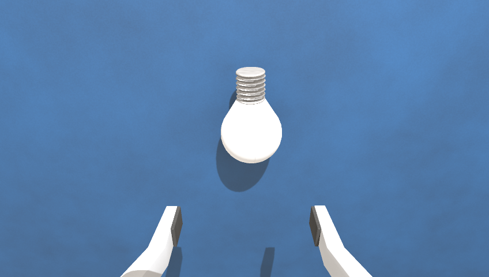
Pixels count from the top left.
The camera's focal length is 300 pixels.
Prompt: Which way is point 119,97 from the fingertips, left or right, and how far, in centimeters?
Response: Left 8.1 cm.

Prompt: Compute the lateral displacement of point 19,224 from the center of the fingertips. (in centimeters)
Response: Left 18.2 cm.

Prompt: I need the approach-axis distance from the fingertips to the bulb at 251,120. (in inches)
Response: 1.4 in.

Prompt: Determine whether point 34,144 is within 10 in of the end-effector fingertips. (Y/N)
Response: Y.

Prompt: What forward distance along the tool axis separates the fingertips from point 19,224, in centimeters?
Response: 6.4 cm.

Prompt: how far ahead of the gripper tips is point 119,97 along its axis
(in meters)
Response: 0.064 m.

